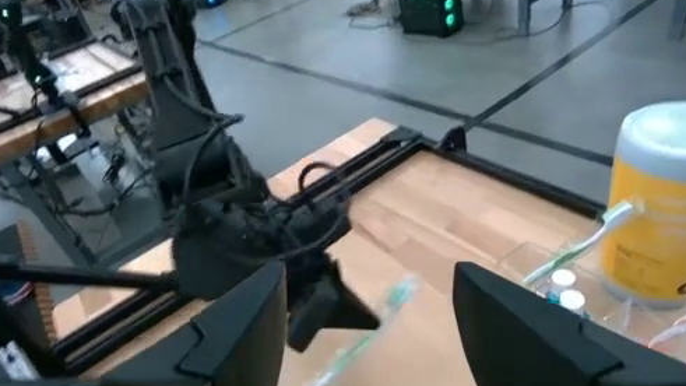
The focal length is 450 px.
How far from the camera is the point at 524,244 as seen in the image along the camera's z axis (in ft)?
2.14

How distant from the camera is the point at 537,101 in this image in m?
2.63

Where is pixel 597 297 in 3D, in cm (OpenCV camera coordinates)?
(31.2, 12.8, 55.9)

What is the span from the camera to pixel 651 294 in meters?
0.52

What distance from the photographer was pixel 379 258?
697 mm

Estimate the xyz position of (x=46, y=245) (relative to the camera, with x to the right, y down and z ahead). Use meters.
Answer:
(-1.622, 0.287, 2.431)

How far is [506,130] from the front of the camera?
2.45 m

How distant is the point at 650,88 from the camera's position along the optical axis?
248.0 centimetres

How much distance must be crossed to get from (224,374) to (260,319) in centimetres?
1.7

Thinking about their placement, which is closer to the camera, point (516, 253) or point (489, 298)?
point (489, 298)

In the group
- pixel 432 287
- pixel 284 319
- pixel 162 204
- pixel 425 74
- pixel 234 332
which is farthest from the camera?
pixel 425 74

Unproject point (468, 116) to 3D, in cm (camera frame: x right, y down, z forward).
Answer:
(72.3, -43.8, 264.9)

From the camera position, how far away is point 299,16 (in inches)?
197.90

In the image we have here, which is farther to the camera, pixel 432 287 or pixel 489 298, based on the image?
pixel 432 287

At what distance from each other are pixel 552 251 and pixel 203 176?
48.4 centimetres

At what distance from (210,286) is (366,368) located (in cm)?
27.9

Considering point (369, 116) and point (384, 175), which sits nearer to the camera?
point (384, 175)

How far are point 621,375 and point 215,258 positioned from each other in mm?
317

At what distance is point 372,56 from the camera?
144.63 inches

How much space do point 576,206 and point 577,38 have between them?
2.95m

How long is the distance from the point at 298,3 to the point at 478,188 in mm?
5214

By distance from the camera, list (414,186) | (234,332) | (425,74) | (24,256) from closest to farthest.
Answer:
(234,332) → (414,186) → (24,256) → (425,74)

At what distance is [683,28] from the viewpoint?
111.72 inches
